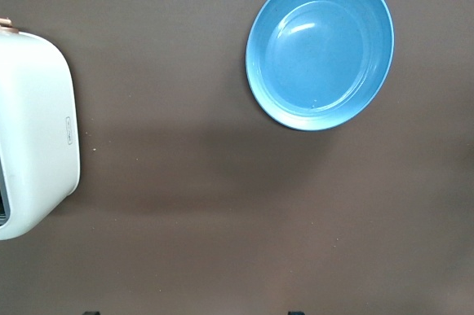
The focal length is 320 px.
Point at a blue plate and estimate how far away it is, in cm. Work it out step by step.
Position in the image: (319, 61)
Edge pixels: (245, 65), (390, 65)
Apparent size = 390 - 245 = 145 px
True size ≈ 19.6 cm
Distance from the camera = focal length × true size / apparent size = 320 × 19.6 / 145 = 43.3 cm
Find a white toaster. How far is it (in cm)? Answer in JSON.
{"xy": [26, 105], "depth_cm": 32.5}
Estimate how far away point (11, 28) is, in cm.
38.2
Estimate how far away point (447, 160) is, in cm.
51.4
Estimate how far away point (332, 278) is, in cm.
60.5
